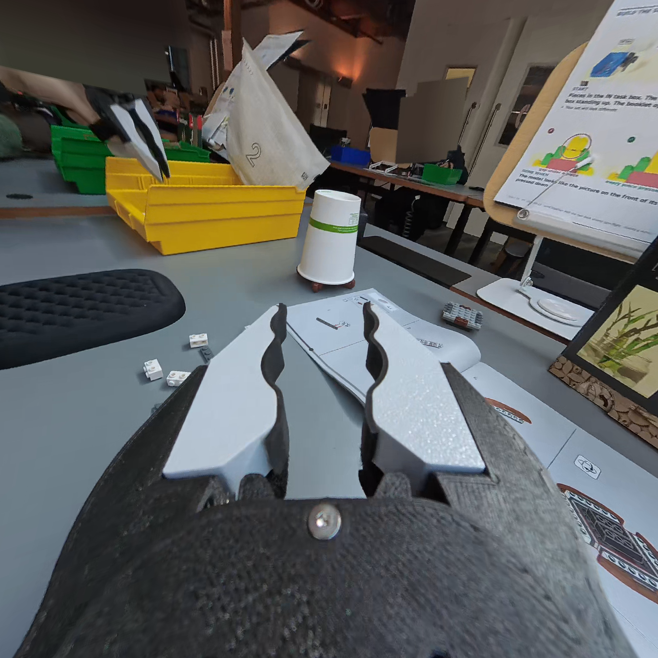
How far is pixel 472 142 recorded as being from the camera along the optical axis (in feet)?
12.946

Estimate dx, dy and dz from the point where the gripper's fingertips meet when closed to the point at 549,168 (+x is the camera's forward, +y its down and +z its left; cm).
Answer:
(22.0, -20.4, -29.9)

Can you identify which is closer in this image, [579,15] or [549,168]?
[549,168]

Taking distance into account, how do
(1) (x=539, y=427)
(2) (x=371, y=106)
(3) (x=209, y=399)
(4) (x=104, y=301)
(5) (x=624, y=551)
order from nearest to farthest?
1. (3) (x=209, y=399)
2. (5) (x=624, y=551)
3. (1) (x=539, y=427)
4. (4) (x=104, y=301)
5. (2) (x=371, y=106)

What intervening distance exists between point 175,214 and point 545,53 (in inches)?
194.72

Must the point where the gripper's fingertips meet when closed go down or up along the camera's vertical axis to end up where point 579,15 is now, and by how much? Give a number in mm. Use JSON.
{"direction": "up", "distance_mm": 3326}

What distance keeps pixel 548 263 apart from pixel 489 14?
4507 mm

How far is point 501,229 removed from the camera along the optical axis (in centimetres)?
152.7

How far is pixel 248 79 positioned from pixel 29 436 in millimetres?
614

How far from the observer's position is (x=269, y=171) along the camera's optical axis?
0.535 meters

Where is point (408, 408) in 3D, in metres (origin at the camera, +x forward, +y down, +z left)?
(0.077, 0.022, -0.022)

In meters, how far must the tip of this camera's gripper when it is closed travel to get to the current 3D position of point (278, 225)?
0.441

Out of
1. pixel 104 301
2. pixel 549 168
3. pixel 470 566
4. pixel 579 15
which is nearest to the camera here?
pixel 470 566

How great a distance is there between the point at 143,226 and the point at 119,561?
446 mm

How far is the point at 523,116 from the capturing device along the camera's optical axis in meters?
3.502

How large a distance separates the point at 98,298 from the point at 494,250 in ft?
13.903

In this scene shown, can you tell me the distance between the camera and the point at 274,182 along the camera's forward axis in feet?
1.763

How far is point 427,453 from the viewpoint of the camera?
6.5cm

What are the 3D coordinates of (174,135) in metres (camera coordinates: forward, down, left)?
(1.522, -1.067, 0.851)

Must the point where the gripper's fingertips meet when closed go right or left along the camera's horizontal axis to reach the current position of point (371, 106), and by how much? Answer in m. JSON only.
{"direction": "right", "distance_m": 0.280}

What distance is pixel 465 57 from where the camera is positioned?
3.742 m

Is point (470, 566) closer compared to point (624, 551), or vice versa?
point (470, 566)

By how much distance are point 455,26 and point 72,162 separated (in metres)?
5.388

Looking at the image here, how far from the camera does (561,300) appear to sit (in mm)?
505

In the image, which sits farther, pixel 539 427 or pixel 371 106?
pixel 371 106

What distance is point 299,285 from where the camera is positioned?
417 mm

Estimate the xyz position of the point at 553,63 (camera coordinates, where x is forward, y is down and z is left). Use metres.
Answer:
(3.182, -3.056, -2.590)
